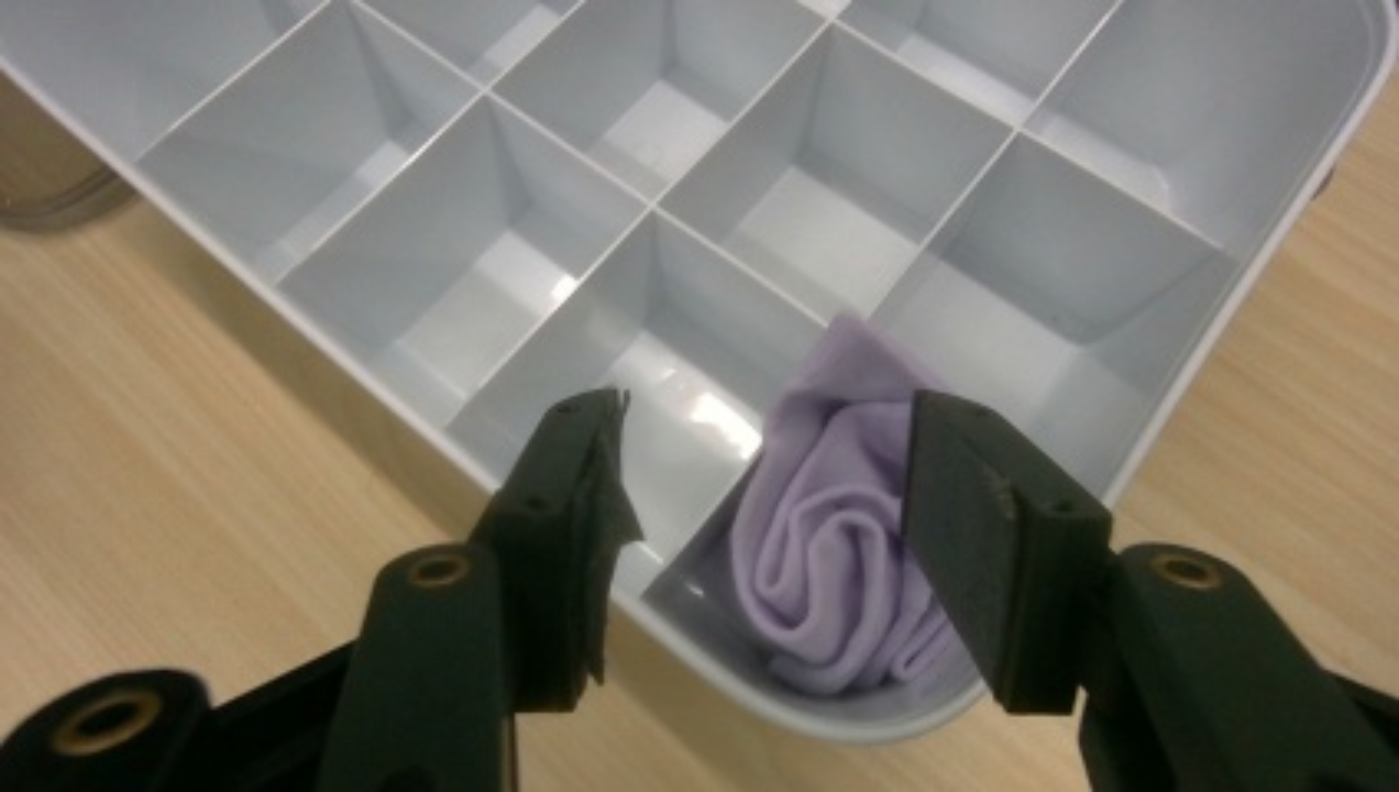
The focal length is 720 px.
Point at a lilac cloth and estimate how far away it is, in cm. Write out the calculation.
Pixel: (836, 602)
Edges: (820, 346), (851, 688)
Apparent span = √((851 - 820)² + (688 - 346)²) = 343 px
Actual span ≈ 7.1 cm
Distance from the camera = focal length · actual span / apparent span = 720 · 7.1 / 343 = 14.9 cm
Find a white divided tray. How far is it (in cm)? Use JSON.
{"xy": [552, 196], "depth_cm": 22.8}
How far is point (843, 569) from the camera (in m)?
0.152
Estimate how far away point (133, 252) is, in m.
0.252
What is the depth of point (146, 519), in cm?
22.1
